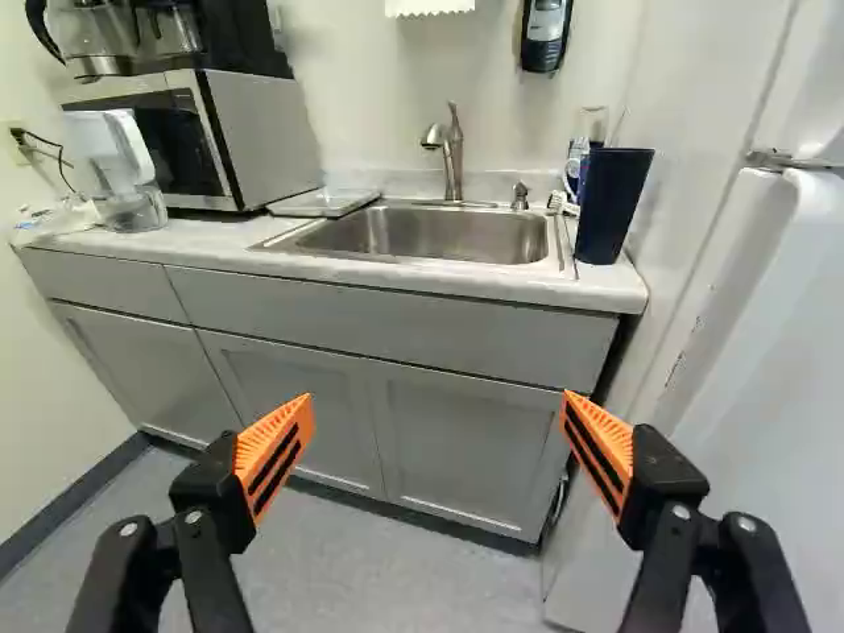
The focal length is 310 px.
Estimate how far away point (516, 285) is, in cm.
49.4
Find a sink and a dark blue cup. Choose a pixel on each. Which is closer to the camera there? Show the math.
Sink: at (435, 236), depth ≈ 93.5 cm
Dark blue cup: at (613, 203), depth ≈ 47.0 cm
Comparison: 47.0 < 93.5
Answer: dark blue cup
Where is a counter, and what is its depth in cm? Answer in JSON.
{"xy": [212, 240], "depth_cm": 69.6}
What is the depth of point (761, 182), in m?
0.246
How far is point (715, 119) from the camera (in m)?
0.326
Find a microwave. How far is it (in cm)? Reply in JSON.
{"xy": [218, 139], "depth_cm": 70.6}
